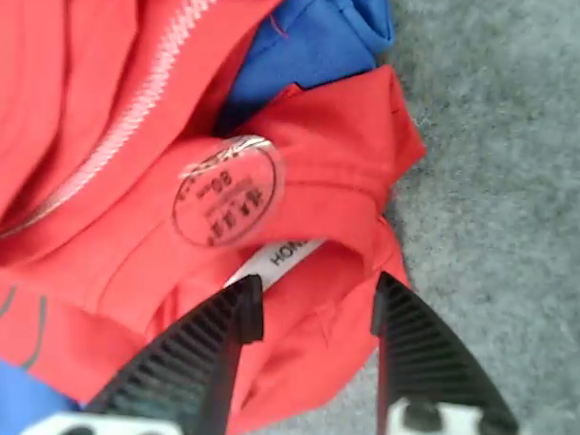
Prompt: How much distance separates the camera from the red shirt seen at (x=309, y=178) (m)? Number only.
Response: 0.146

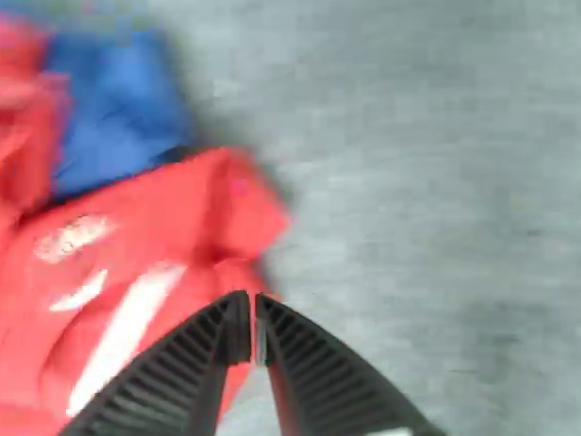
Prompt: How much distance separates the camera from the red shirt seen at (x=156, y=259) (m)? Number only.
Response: 0.190

